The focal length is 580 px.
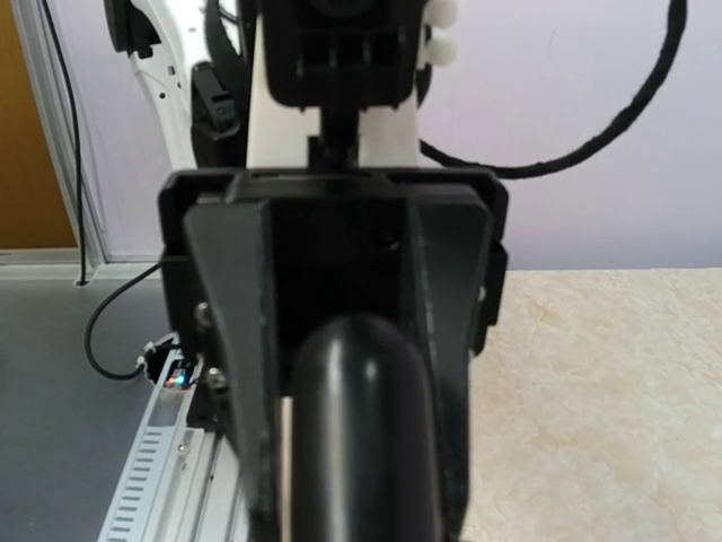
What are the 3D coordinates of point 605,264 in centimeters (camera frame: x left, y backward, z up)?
(-36.9, -81.0, 1.0)

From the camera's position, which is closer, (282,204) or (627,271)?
(282,204)

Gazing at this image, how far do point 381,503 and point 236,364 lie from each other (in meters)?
0.045

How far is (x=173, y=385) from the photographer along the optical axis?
593 millimetres

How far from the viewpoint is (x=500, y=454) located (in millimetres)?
507

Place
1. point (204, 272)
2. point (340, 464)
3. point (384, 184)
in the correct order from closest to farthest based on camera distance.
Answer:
point (340, 464)
point (204, 272)
point (384, 184)

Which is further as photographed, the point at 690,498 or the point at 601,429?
the point at 601,429

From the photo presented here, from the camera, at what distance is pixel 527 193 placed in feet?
2.454

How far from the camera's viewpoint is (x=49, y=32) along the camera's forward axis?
2.056 feet

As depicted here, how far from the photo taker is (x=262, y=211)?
0.137 meters

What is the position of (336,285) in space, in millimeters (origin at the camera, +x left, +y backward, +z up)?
(5, -163, -4)

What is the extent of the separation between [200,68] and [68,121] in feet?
1.615

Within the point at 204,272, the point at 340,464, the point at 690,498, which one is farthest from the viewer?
the point at 690,498

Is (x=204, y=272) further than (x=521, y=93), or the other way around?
(x=521, y=93)

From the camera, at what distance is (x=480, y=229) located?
13.6 cm

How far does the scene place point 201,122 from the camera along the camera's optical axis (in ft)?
0.939

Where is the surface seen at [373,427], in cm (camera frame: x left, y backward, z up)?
(-0.3, -8.2, -2.3)

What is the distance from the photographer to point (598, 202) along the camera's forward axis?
75.2cm

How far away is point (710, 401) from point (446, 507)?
1.895ft

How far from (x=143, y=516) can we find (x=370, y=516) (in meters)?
0.460

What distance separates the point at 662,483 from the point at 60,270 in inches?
31.56

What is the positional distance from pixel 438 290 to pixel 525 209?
67.7cm

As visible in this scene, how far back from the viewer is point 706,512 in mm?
435
